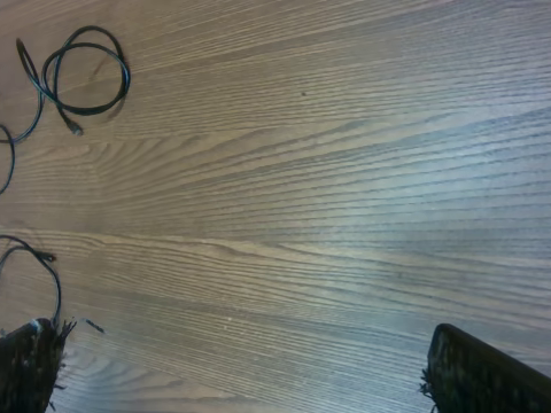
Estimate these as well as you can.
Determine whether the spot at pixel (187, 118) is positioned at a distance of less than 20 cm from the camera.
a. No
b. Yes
a
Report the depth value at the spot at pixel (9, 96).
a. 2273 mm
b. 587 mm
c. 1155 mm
b
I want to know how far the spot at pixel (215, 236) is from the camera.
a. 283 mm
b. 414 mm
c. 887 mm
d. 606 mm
b
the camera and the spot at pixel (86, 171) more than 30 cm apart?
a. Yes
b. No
a
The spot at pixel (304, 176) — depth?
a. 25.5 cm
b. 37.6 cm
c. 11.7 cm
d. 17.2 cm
b
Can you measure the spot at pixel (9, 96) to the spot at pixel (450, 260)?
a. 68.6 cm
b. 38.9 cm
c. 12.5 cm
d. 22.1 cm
a
